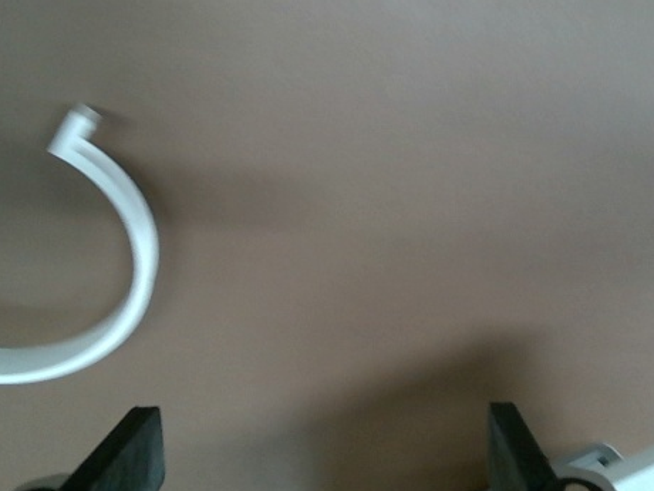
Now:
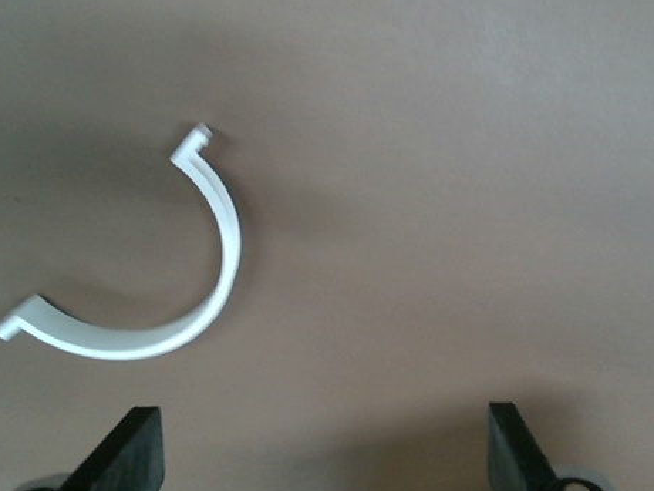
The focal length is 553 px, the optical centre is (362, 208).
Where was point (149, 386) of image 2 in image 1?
[78, 402]
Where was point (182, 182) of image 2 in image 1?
[69, 174]
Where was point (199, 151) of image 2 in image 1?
[86, 137]
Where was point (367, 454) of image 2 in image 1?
[328, 426]
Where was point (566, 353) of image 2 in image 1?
[515, 292]
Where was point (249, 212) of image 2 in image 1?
[157, 197]
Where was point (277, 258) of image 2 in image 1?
[199, 242]
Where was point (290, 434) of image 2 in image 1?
[244, 421]
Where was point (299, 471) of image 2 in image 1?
[259, 455]
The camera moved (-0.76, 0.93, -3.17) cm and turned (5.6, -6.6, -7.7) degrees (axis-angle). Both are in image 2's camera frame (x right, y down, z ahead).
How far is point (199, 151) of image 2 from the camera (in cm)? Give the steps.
Match in image 1: (86, 137)
Lens distortion: small
Without the rotation = (86, 137) rotated by (-5.6, 6.6, 7.7) degrees = (171, 163)
Parallax in x = 171 - 199 = -28 px
Pixels from centre = 171 - 362 = -191 px
Depth = (focal length × move right - pixels from centre × move ahead) / parallax = (553 × (-0.76) - (-191) × (-3.17)) / (-28) = (-420.28 - 605.47) / (-28) = -1025.75 / (-28) = 36.6 cm
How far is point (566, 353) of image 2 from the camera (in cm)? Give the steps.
Match in image 1: (515, 292)
Lens distortion: small
Without the rotation = (515, 292) rotated by (-5.6, 6.6, 7.7) degrees = (573, 378)
Parallax in y = 378 - 353 = 25 px
Pixels from centre = 378 - 208 = 170 px
Depth = (focal length × move down - pixels from centre × move ahead) / parallax = (553 × 0.93 - 170 × (-3.17)) / 25 = (514.29 - (-538.9)) / 25 = 1053.19 / 25 = 42.1 cm
